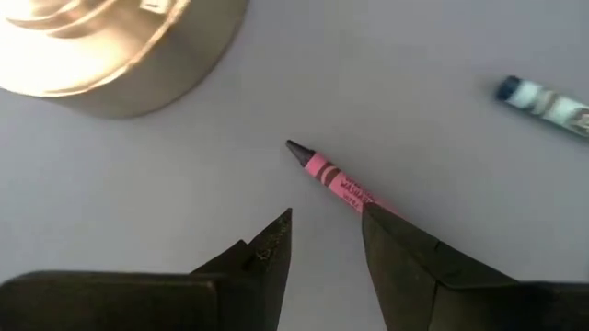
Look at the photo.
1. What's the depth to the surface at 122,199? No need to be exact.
0.14 m
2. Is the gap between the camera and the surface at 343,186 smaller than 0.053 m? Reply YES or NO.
NO
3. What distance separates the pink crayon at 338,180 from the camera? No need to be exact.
0.12 m
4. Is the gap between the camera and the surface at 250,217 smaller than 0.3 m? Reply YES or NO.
YES
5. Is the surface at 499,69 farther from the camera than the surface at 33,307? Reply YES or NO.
YES
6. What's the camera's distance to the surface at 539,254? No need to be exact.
0.10 m
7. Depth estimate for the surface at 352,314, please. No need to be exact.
0.12 m
